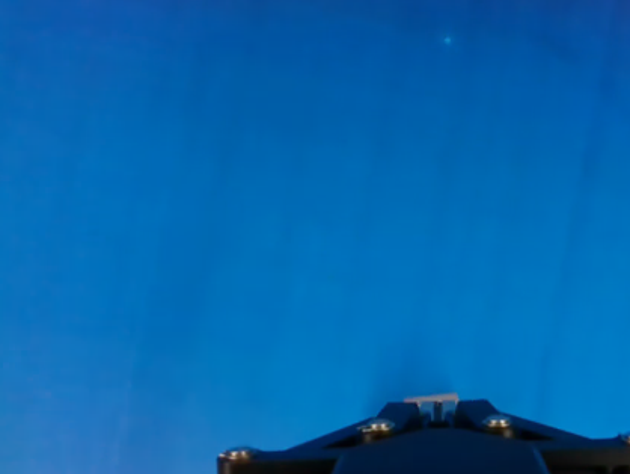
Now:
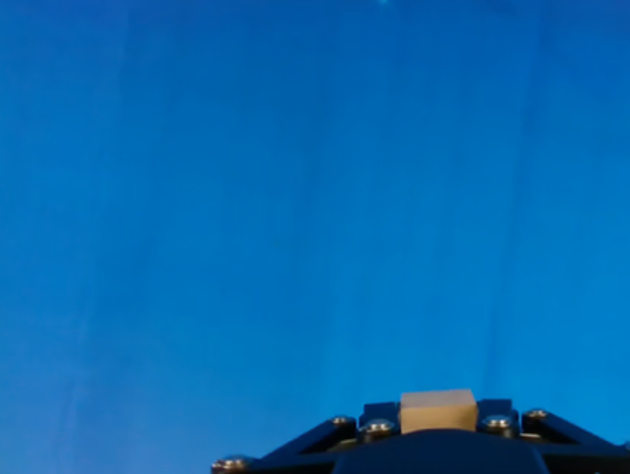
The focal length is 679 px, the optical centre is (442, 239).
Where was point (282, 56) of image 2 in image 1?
[334, 86]
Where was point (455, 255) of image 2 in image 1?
[504, 288]
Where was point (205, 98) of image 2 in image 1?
[256, 128]
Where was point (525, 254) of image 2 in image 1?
[573, 288]
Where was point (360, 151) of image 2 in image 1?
[411, 183]
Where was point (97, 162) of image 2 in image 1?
[147, 190]
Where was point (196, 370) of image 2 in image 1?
[244, 400]
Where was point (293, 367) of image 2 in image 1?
[340, 398]
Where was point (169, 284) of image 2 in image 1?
[218, 314]
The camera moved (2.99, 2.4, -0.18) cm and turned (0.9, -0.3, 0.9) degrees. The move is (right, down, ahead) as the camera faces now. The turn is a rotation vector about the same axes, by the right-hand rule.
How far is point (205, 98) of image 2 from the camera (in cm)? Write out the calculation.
Same point in image 1: (256, 128)
Lens distortion: small
Without the rotation = (256, 128) rotated by (-0.9, 0.3, -0.9) degrees = (259, 142)
Parallax in x = 259 − 205 = 54 px
Pixels from centre = 259 − 442 = -183 px
Depth = (focal length × move right − pixels from centre × move ahead) / parallax = (679 × 2.99 − (-183) × (-0.18)) / 54 = (2030.21 − 32.94) / 54 = 1997.27 / 54 = 37.0 cm
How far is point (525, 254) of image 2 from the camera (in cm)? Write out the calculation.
Same point in image 1: (573, 288)
Lens distortion: small
Without the rotation = (573, 288) rotated by (-0.9, 0.3, -0.9) degrees = (578, 297)
Parallax in x = 578 − 525 = 53 px
Pixels from centre = 578 − 442 = 136 px
Depth = (focal length × move right − pixels from centre × move ahead) / parallax = (679 × 2.99 − 136 × (-0.18)) / 53 = (2030.21 − (-24.48)) / 53 = 2054.69 / 53 = 38.8 cm
